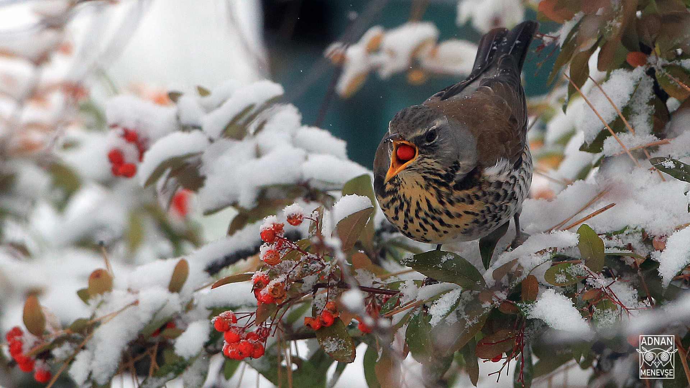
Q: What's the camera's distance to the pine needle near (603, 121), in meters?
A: Looks like 0.450 meters.
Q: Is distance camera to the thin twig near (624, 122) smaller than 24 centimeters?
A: no
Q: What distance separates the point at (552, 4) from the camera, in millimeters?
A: 448 millimeters or so.
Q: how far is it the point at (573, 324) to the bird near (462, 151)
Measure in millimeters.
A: About 146 millimeters.
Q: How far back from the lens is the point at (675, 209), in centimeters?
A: That's 39.0 centimeters.
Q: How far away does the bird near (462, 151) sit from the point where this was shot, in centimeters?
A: It's roughly 46.2 centimeters from the lens.
